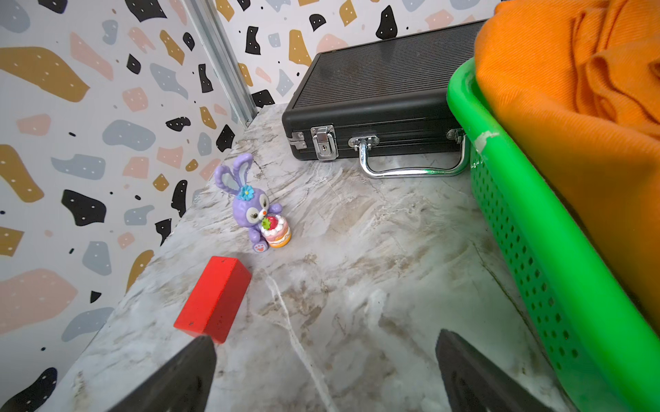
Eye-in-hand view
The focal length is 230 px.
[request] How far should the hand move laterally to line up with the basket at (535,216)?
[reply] right by 84 millimetres
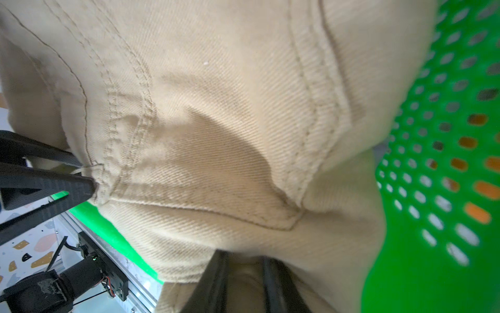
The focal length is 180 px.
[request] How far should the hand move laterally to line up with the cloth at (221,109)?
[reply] left by 14 millimetres
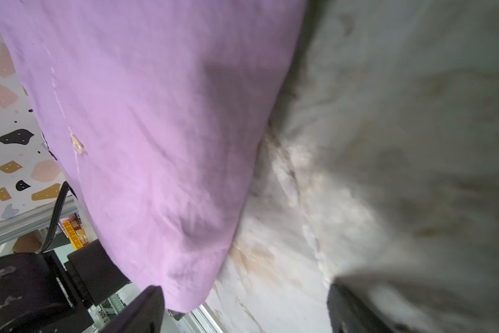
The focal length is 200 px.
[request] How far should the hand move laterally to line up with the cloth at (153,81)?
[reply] left by 29 millimetres
